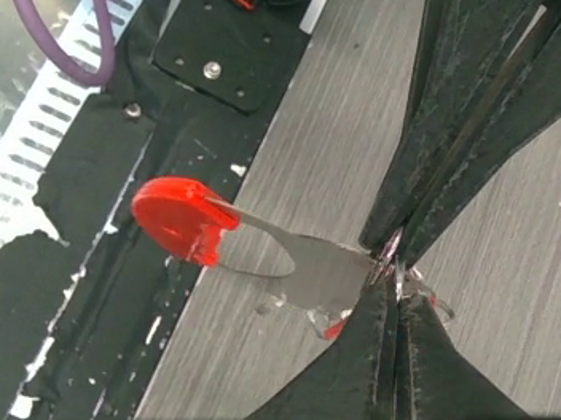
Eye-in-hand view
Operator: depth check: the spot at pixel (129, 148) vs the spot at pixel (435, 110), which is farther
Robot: the spot at pixel (129, 148)
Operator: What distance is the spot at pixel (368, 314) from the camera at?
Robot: approx. 124 mm
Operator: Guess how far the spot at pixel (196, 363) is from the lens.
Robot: approx. 423 mm
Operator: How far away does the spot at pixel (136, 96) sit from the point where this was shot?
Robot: approx. 430 mm
